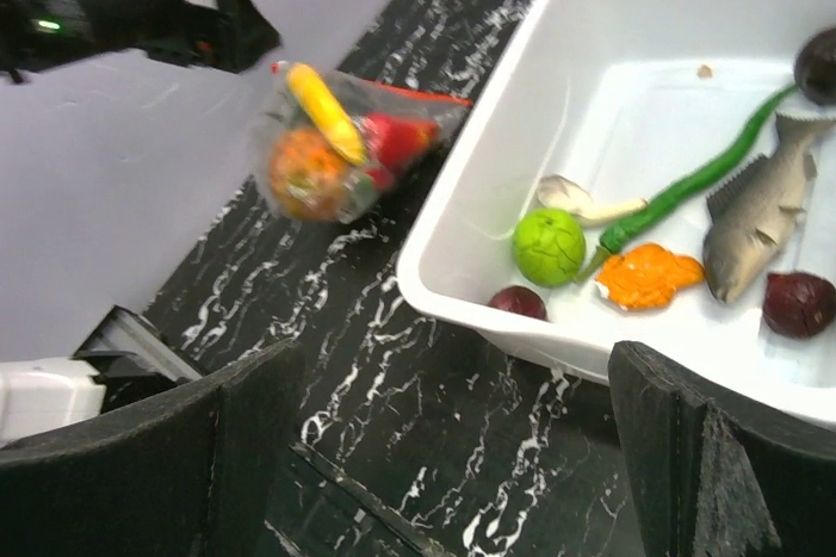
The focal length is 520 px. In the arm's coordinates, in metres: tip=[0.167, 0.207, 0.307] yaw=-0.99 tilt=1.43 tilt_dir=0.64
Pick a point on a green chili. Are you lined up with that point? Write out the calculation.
Green chili: pixel (704, 178)
Where the gripper would land if lowered vertically: (615, 500)
Gap right in the image ≈ 0.121 m
Gap up in the image ≈ 0.266 m
Image right, in the arm's axes = (cos(yaw), sin(yaw)) = (cos(-0.99), sin(-0.99)) = (0.549, -0.836)
Image up, in the arm's axes = (-sin(yaw), cos(yaw)) = (0.836, 0.549)
Move = gap right × image right + gap up × image up = 0.121 × (0.549, -0.836) + 0.266 × (0.836, 0.549) = (0.289, 0.045) m
New position = tip + move = (0.167, 0.207) + (0.289, 0.045) = (0.456, 0.252) m
Distance to move = √(0.289² + 0.045²) = 0.292 m
Lined up (within 0.02 m)? 0.292 ≥ 0.02, so no
